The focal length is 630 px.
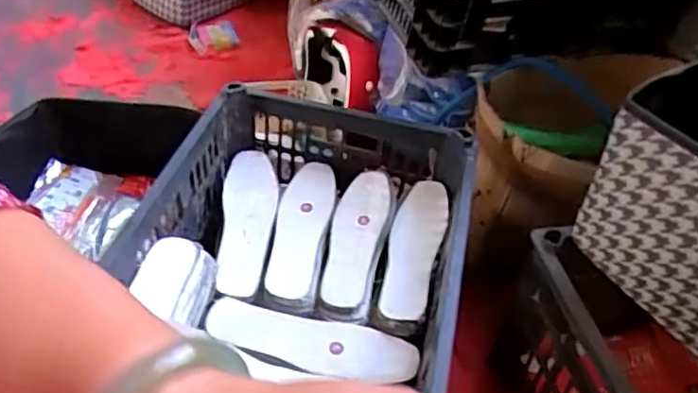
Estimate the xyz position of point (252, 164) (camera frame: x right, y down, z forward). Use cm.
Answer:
(-13.8, -4.5, 89.1)

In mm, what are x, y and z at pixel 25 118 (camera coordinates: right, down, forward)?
(-514, -124, 979)

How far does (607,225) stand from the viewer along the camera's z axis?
0.623 m

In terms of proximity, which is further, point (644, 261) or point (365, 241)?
point (365, 241)

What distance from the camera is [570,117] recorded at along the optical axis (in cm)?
102.7

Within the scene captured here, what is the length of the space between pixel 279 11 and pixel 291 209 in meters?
0.924

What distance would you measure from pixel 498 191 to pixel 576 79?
0.260m

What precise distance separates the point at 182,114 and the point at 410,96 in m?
0.382

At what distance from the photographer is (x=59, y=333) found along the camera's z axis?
24.1cm

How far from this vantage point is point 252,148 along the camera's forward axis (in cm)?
89.9

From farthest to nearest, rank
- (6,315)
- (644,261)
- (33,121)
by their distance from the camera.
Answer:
(33,121) > (644,261) > (6,315)

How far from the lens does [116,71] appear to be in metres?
1.360

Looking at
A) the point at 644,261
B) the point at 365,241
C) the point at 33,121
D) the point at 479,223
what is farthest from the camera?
the point at 33,121

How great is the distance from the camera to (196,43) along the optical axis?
148.8 cm

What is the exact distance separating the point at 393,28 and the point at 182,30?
748 mm

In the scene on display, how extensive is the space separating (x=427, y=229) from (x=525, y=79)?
279mm

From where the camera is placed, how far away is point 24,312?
24.7 centimetres

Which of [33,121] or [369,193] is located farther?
[33,121]

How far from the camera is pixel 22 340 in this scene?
24.4 cm

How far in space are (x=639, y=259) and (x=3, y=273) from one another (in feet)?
1.771

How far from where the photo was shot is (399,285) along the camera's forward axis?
0.776 m

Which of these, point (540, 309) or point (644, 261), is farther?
point (540, 309)

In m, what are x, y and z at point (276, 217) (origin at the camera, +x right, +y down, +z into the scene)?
(-0.096, 0.028, 0.826)
